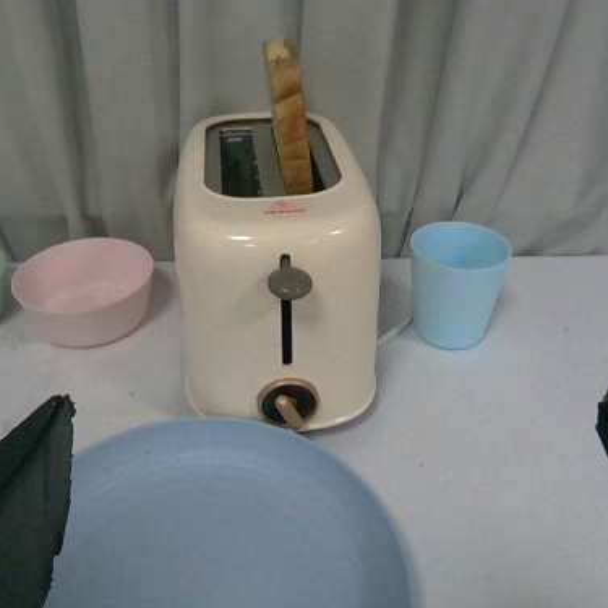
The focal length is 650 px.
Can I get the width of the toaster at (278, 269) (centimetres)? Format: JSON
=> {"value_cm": 12.2}
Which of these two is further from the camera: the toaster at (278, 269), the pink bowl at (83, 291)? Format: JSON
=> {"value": "pink bowl"}
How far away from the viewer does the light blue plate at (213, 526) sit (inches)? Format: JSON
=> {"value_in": 14.7}
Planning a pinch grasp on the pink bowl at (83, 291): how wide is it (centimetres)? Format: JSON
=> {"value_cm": 11.1}
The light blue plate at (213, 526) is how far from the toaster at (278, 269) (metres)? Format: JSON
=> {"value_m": 0.154}
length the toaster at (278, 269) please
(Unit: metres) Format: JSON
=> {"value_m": 0.183}
